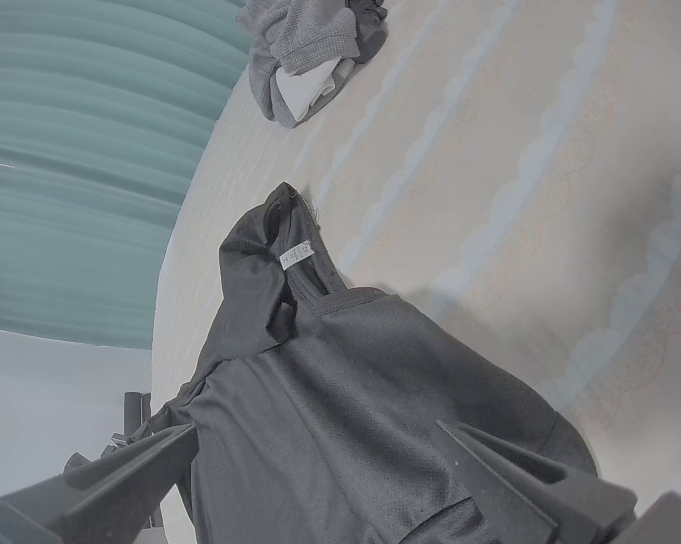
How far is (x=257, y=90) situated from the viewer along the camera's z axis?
0.337 m

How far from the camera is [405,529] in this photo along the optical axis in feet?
0.301

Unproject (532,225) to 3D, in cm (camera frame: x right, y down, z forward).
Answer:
(9.4, -2.5, 11.1)

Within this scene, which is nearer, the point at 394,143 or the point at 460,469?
the point at 460,469

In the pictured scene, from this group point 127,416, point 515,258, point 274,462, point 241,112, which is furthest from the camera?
point 127,416

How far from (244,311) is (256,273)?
0.041 metres

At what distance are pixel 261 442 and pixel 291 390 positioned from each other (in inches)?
3.43

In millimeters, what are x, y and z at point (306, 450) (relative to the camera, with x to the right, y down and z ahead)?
(-24, 138, 169)

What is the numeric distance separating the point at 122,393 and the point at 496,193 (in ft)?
9.298

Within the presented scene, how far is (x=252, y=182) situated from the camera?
0.388 m

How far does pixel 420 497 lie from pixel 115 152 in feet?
5.778

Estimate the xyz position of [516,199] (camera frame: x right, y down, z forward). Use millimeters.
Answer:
(91, -39, 119)

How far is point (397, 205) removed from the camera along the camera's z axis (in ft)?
0.571

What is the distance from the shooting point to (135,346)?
1981 millimetres

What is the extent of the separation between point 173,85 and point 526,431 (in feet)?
5.402

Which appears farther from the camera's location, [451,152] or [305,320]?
[305,320]

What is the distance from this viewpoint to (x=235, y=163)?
504 mm

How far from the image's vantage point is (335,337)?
0.167m

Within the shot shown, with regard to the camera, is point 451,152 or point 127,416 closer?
point 451,152

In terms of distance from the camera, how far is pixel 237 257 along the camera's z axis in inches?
10.42

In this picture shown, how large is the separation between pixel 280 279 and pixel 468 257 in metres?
0.159

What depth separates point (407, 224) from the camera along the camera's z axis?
166 mm

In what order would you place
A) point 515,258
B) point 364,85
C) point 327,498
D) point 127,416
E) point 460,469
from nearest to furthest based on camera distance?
point 460,469, point 515,258, point 327,498, point 364,85, point 127,416
